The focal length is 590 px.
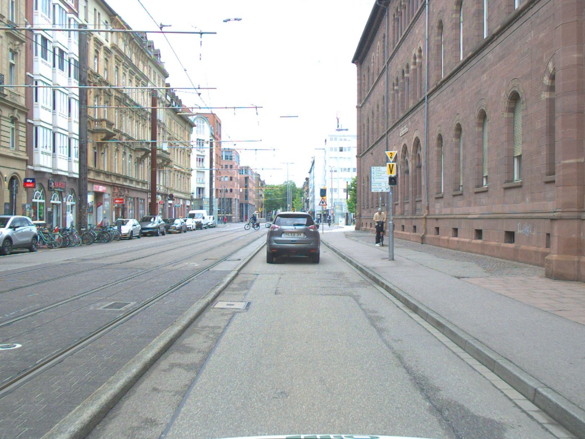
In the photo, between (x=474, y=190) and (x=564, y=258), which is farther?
(x=474, y=190)

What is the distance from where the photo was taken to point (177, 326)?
7970 mm

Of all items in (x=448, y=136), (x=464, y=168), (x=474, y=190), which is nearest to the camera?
(x=474, y=190)

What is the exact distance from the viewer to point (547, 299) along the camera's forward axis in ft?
32.9

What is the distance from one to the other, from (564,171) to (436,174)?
15728 mm

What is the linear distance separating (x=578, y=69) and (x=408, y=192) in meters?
25.0

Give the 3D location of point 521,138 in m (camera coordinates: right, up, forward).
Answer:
(7.30, 2.46, 18.71)

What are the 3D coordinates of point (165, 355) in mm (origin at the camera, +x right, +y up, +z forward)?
(-1381, -1416, 6464)

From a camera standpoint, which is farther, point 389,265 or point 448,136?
point 448,136

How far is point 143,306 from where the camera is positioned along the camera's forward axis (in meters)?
9.58

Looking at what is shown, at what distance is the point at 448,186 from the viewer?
26.3m

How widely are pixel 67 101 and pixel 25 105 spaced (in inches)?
217

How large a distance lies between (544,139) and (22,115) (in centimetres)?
3095

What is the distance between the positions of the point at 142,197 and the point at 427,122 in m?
41.6

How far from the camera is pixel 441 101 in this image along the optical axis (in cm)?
2744

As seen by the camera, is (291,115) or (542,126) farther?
(291,115)

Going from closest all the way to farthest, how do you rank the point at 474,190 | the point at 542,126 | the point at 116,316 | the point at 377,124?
the point at 116,316
the point at 542,126
the point at 474,190
the point at 377,124

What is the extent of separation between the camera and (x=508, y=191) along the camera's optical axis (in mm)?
19091

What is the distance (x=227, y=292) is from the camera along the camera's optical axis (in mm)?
12136

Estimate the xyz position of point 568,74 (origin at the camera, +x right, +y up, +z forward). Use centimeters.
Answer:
(610, 304, 1294)

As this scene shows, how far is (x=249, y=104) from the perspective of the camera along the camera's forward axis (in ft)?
118

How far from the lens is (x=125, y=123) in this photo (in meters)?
58.2

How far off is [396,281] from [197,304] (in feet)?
17.6
